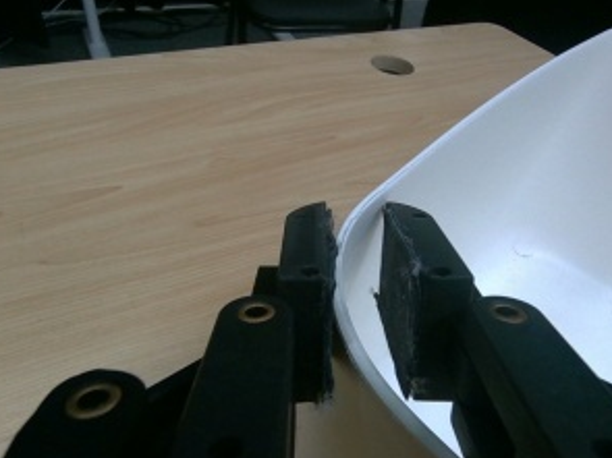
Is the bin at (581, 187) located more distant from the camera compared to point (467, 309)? Yes
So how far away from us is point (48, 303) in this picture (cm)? 24.0 cm
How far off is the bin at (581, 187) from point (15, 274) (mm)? 322 mm
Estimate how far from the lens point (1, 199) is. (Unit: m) 0.289 m
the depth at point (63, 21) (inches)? 69.7 in
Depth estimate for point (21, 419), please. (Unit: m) 0.197 m
